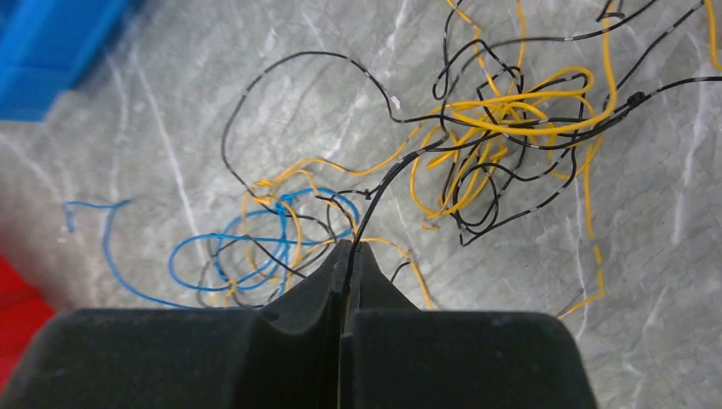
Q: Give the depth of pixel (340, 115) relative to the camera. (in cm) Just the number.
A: 21.3
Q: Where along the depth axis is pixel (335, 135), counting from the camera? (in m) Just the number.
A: 0.215
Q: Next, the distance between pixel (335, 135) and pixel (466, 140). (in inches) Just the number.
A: 2.9
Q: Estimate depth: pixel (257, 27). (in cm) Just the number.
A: 21.7
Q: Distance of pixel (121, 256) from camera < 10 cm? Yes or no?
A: no
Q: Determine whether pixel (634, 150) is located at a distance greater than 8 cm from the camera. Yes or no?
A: yes
